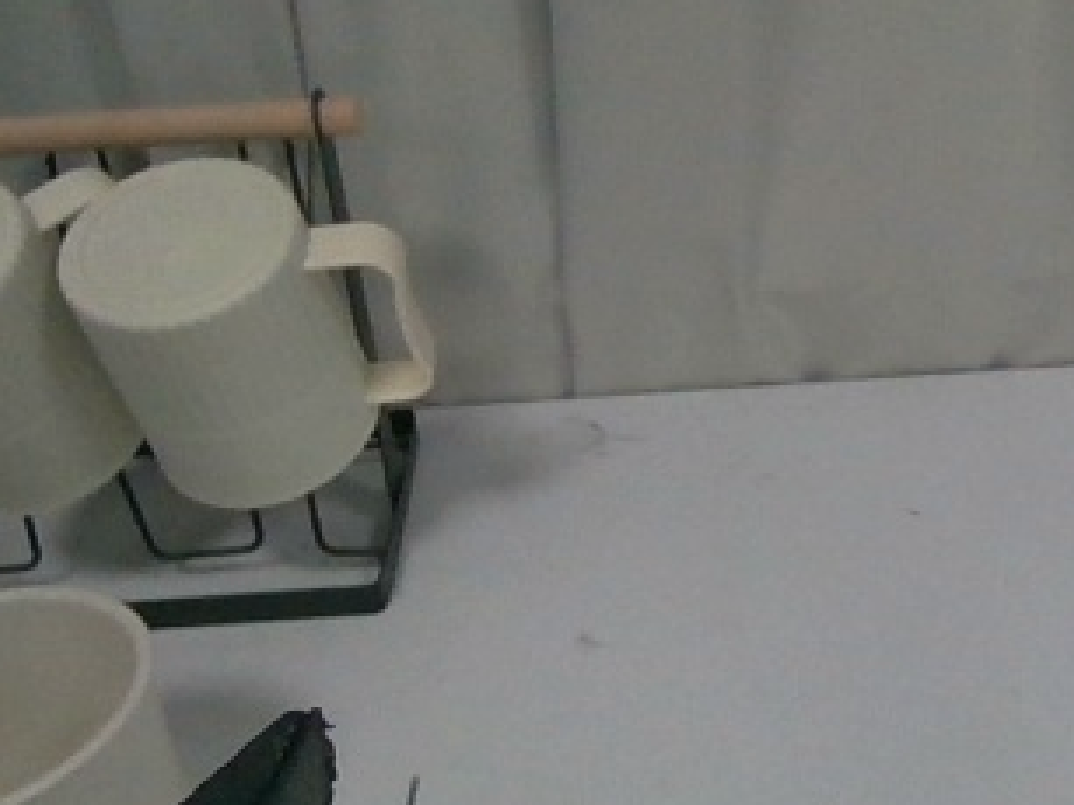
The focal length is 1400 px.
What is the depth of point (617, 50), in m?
0.54
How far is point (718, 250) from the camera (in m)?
0.60
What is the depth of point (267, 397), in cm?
44.9
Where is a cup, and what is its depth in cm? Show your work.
Pixel: (194, 274)
Opposite edges: (169, 163), (346, 465)
Span in pixels = sqrt((346 - 169)**2 + (465 - 163)**2) = 350 px
Physical span ~ 11.6 cm
Distance = focal length * physical span / span in pixels = 1400 * 11.6 / 350 = 46.4 cm
